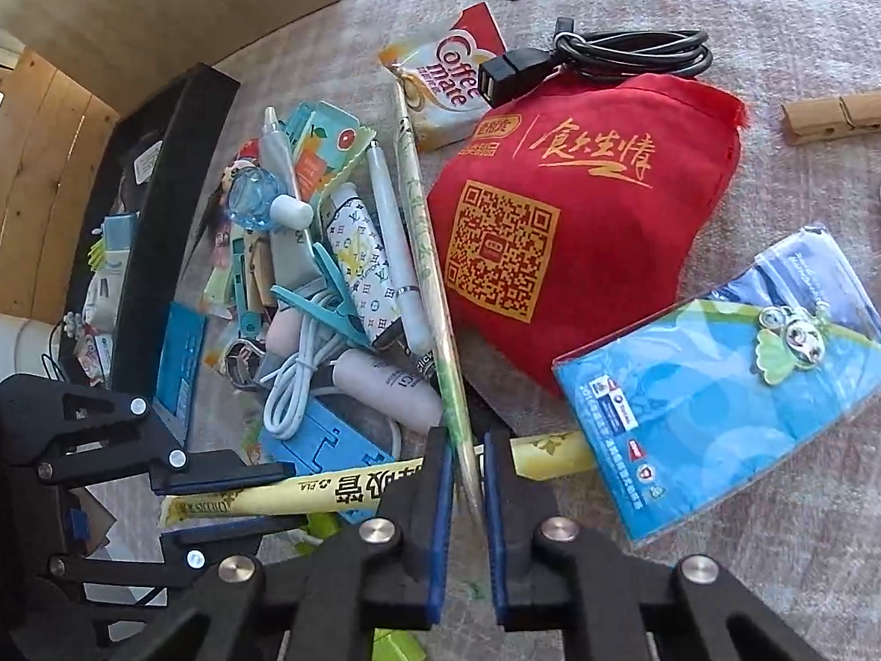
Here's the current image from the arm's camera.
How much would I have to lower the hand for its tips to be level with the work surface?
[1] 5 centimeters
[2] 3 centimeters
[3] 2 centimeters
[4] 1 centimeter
1
